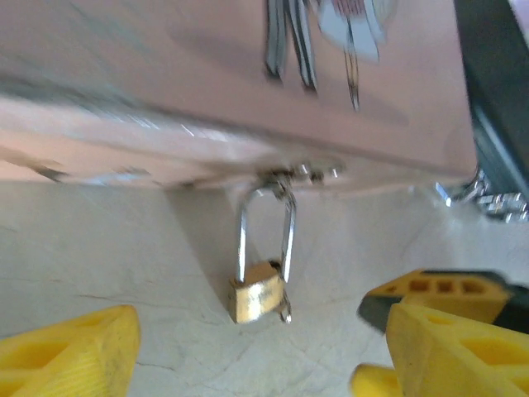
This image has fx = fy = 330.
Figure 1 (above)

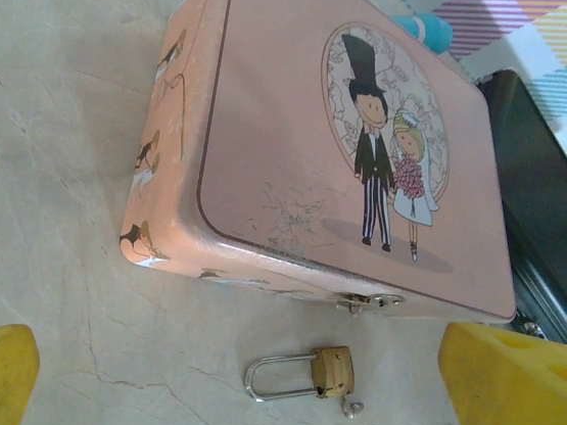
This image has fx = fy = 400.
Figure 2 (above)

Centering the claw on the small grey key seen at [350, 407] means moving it 7.9 cm to the right and 17.8 cm down.
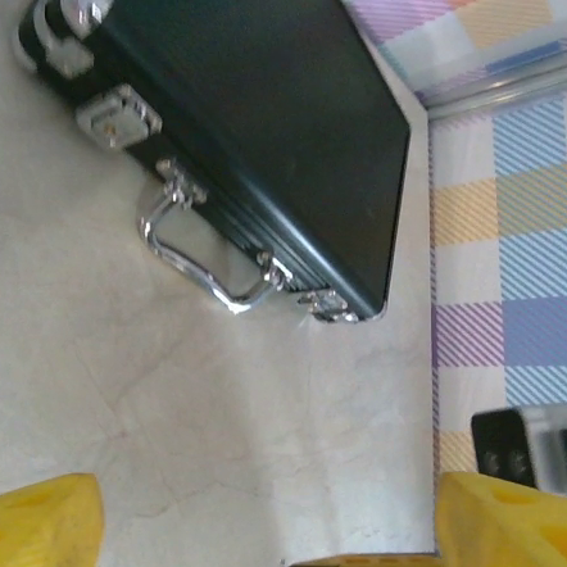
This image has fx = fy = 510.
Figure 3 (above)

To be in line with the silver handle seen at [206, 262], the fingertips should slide 3.7 cm to the left.
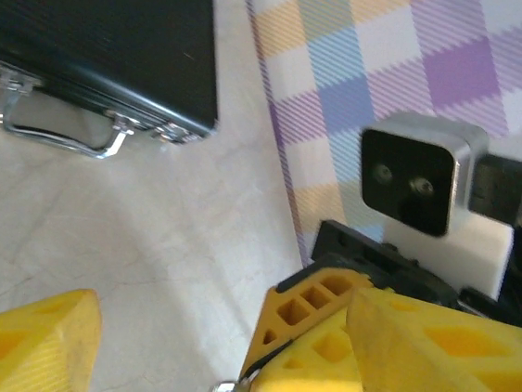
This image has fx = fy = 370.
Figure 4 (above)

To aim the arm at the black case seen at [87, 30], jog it 9.5 cm to the left and 4.9 cm up.
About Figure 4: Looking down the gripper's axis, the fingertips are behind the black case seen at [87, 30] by 20.9 cm.
